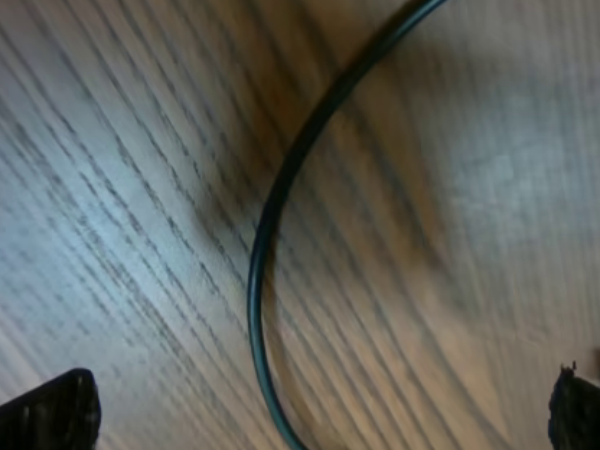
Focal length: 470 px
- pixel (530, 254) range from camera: 13 cm
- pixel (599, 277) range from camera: 13 cm
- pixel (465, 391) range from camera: 15 cm
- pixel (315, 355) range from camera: 14 cm
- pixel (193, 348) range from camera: 14 cm
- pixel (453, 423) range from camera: 15 cm
